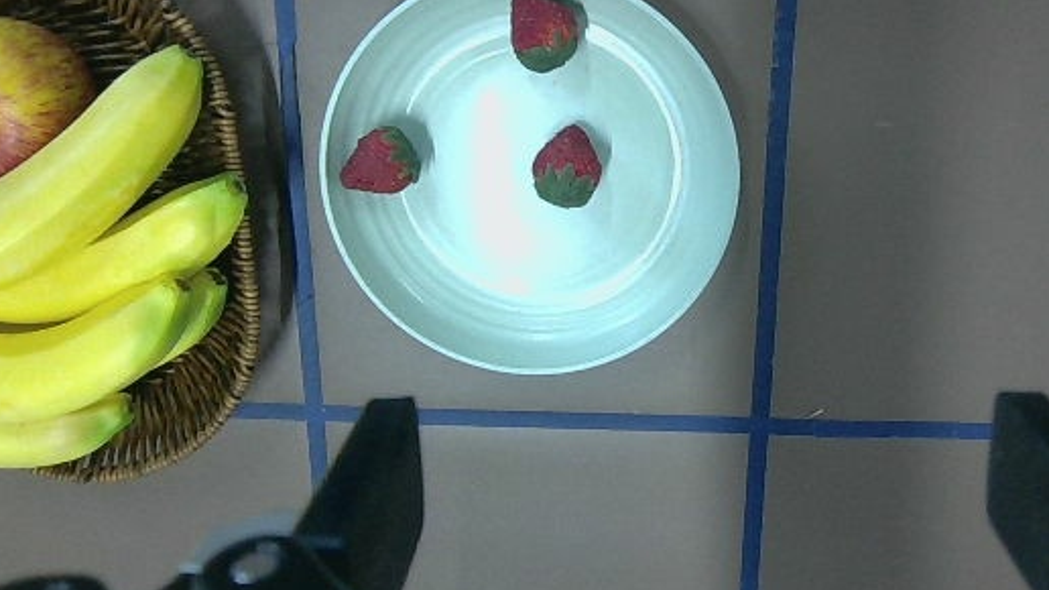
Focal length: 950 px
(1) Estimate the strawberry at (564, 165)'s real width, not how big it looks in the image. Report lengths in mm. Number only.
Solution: 33
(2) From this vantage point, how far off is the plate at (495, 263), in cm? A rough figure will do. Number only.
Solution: 47
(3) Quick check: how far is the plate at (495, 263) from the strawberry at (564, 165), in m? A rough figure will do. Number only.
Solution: 0.07
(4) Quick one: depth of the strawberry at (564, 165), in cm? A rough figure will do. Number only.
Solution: 43
